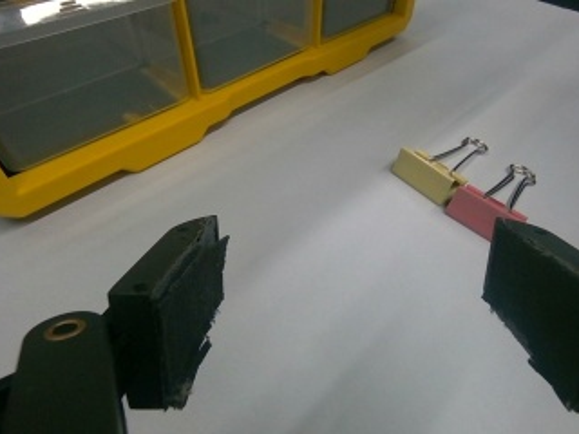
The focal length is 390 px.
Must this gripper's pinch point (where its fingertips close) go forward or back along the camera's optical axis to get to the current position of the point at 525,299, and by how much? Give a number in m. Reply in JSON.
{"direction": "back", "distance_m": 0.030}

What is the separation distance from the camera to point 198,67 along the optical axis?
26.7cm

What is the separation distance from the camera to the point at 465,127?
30.4 centimetres

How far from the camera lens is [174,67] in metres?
0.257

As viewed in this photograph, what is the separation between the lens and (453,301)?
20.1cm

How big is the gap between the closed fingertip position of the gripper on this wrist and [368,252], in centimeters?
11.4

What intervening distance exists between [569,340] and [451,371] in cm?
11.7

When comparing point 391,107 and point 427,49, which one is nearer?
point 391,107

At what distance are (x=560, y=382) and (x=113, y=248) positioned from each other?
0.215 meters

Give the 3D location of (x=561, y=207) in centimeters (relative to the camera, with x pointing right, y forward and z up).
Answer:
(18.0, 24.5, 0.7)

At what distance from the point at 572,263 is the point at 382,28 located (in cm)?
36.1

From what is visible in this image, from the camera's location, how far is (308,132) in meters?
0.297

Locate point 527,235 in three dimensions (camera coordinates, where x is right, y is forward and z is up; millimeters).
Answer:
(53, 84, -4)

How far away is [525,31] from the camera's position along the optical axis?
1.405 ft

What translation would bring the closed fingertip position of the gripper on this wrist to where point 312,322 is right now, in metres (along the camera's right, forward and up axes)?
(-0.007, 0.081, -0.045)

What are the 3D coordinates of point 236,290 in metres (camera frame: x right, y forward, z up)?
(-0.027, 0.207, -0.038)

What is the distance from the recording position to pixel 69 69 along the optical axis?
0.706ft

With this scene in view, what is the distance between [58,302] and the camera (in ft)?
0.664

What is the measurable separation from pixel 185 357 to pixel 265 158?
21.2 centimetres

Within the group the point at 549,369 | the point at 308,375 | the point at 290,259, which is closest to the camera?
the point at 549,369

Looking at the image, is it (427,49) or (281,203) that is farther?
(427,49)

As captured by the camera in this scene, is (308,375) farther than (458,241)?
No

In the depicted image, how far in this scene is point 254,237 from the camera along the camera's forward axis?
230 millimetres

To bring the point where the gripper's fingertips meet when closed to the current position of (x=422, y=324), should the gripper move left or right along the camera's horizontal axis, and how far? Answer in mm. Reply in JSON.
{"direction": "right", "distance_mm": 48}

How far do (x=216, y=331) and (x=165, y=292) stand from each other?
130 millimetres

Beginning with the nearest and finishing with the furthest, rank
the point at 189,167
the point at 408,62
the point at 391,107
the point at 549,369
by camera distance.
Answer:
the point at 549,369 < the point at 189,167 < the point at 391,107 < the point at 408,62

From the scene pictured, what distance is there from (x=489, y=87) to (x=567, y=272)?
1.079ft
